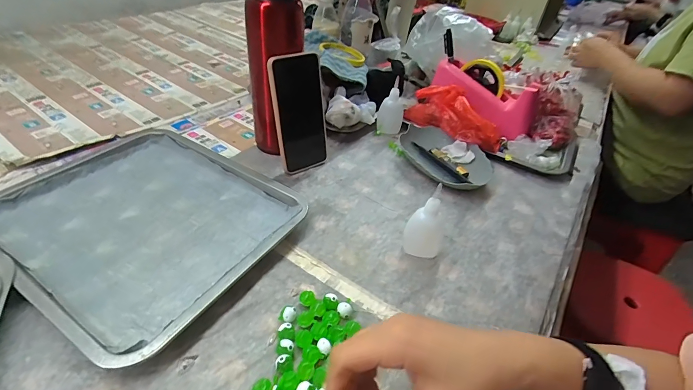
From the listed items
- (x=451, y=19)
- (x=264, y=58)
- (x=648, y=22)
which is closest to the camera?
(x=264, y=58)

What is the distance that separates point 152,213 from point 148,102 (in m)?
0.317

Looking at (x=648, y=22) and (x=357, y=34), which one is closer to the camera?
(x=357, y=34)

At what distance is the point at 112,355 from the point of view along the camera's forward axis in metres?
0.283

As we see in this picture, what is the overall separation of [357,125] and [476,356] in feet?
1.496

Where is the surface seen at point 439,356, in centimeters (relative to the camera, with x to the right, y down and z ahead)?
(5.6, 9.7, 21.2)

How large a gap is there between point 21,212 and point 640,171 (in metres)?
1.224

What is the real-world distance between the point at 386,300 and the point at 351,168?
23.8 cm

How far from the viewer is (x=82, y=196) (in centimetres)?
44.5

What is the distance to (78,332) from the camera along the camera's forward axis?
29.6 centimetres

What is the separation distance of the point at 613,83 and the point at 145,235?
1116mm

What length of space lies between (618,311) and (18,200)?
1.043 metres

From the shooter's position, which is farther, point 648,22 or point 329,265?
point 648,22

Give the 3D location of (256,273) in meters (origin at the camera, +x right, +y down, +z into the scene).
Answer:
(-0.098, 0.085, 0.381)

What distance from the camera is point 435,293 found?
0.381 m

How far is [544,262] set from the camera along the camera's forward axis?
0.428 m

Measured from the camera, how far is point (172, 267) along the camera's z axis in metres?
0.376

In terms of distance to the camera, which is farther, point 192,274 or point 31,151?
point 31,151

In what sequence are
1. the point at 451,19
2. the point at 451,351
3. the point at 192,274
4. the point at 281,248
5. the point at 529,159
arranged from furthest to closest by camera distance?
1. the point at 451,19
2. the point at 529,159
3. the point at 281,248
4. the point at 192,274
5. the point at 451,351

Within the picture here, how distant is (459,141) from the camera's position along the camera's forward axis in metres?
0.584

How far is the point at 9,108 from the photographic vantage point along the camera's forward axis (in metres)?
0.578

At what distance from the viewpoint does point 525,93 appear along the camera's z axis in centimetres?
60.0

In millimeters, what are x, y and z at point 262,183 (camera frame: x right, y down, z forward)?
(-113, -15, 468)
